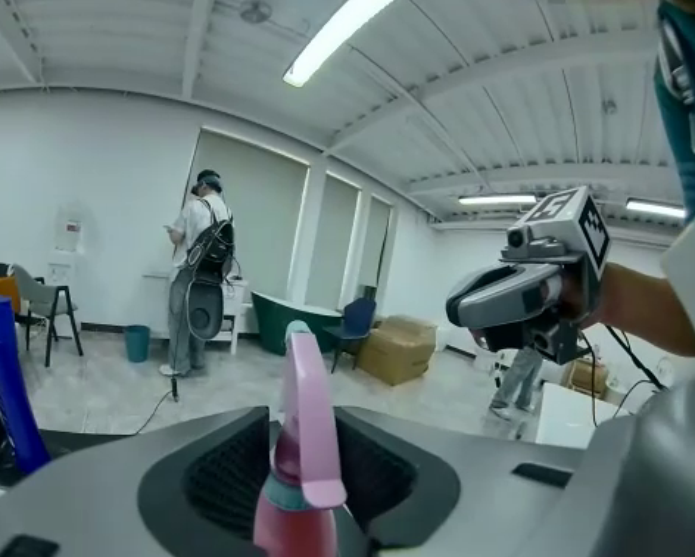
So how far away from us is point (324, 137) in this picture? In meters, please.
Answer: 2.994 meters
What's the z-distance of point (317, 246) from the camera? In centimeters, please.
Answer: 353.9 centimeters
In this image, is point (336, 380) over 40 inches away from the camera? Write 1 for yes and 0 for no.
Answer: 1
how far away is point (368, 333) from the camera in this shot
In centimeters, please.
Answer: 264.2 centimeters
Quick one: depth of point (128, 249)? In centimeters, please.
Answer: 178.5 centimeters
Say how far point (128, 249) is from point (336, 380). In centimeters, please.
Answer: 280.0 centimeters
